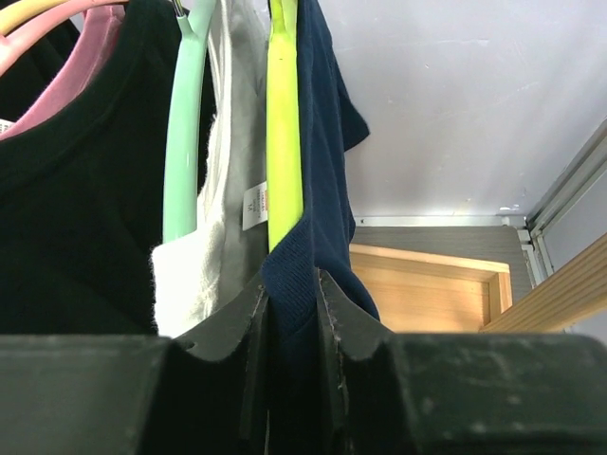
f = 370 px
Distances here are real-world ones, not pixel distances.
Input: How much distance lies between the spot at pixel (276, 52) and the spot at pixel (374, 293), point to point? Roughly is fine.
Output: Around 50cm.
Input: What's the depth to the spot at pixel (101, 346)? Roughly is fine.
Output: Around 3cm.
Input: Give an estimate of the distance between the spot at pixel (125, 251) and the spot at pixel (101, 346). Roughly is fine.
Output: Around 22cm.
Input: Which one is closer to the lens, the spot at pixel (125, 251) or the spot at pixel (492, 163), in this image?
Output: The spot at pixel (125, 251).
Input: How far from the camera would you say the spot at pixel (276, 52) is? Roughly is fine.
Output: Around 15cm.
